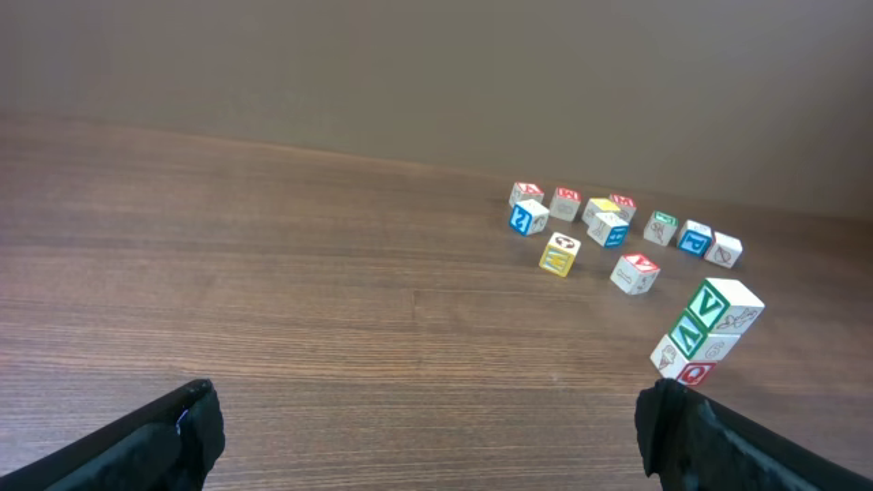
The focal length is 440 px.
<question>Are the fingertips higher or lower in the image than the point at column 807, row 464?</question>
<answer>higher</answer>
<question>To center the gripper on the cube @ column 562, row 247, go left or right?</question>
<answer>right</answer>
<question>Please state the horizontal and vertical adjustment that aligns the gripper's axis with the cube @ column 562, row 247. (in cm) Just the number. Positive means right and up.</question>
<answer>(12.5, -12.5)</answer>
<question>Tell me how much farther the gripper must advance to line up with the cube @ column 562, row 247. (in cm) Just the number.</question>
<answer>32.9</answer>
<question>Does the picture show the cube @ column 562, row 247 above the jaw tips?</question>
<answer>yes</answer>
